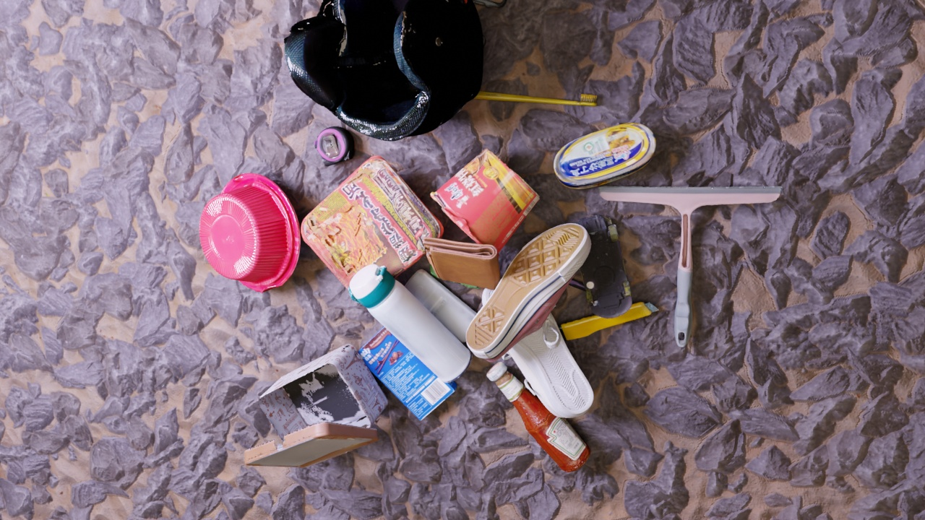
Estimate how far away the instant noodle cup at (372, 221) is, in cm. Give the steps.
Edges: (328, 267), (414, 192)
Physical size across the line of sight ~ 17.8 cm
Size in pixels = sqrt((414 - 328)**2 + (267 - 192)**2) = 114 px
Focal length ~ 660 px
Depth = focal length * physical size / size in pixels = 660 * 17.8 / 114 = 103.1 cm
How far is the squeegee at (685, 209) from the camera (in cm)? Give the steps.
Edges: (599, 195), (780, 195)
Physical size across the line of sight ~ 26.8 cm
Size in pixels = 780 - 599 = 181 px
Depth = focal length * physical size / size in pixels = 660 * 26.8 / 181 = 97.7 cm
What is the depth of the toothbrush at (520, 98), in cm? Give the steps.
Edges: (474, 98), (597, 100)
Physical size across the line of sight ~ 18.2 cm
Size in pixels = sqrt((597 - 474)**2 + (100 - 98)**2) = 123 px
Depth = focal length * physical size / size in pixels = 660 * 18.2 / 123 = 97.7 cm
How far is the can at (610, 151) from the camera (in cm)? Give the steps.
Edges: (555, 174), (654, 137)
Physical size across the line of sight ~ 15.3 cm
Size in pixels = sqrt((654 - 555)**2 + (174 - 137)**2) = 106 px
Depth = focal length * physical size / size in pixels = 660 * 15.3 / 106 = 95.3 cm
